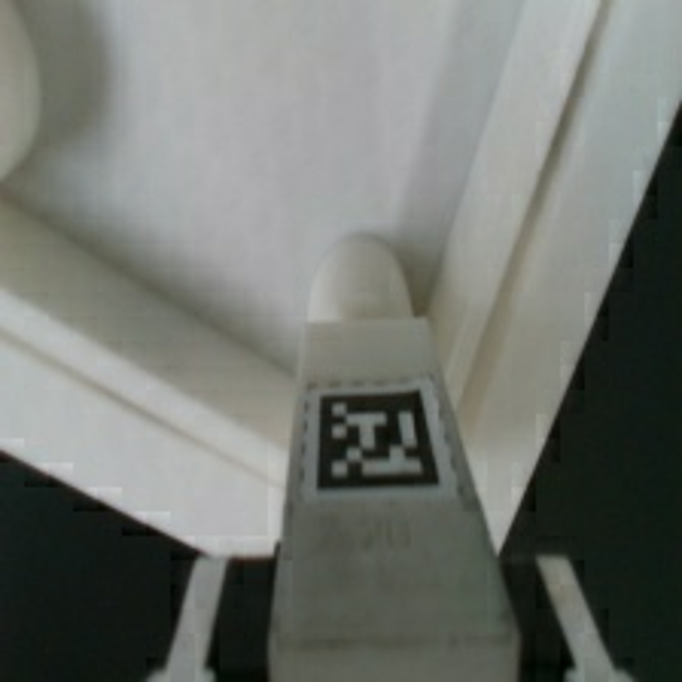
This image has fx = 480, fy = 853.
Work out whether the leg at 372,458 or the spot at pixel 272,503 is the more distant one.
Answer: Farther: the spot at pixel 272,503
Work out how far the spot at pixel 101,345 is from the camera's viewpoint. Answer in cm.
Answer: That's 12.4 centimetres.
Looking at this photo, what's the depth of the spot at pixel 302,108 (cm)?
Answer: It's about 13.3 centimetres away.
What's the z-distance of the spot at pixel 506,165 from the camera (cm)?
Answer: Estimated at 11.8 centimetres.
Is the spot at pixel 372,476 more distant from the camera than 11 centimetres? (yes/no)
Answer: no
